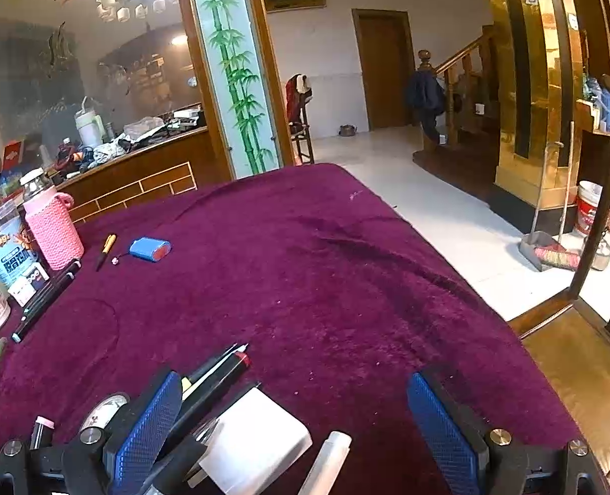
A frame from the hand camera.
- farther item, point column 84, row 84 vs point column 447, row 367: point column 84, row 84
- camera-to-point column 215, row 131 distance (mm): 1073
- farther from viewpoint point column 260, row 32 vs point column 42, row 284: point column 260, row 32
